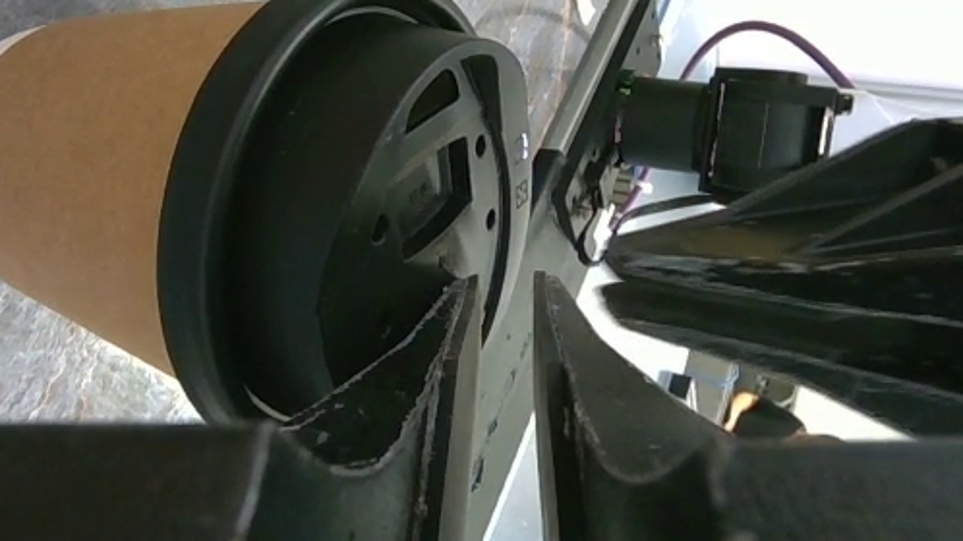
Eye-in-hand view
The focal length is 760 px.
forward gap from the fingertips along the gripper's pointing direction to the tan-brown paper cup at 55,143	0.008 metres
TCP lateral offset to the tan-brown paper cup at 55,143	left 0.076 metres
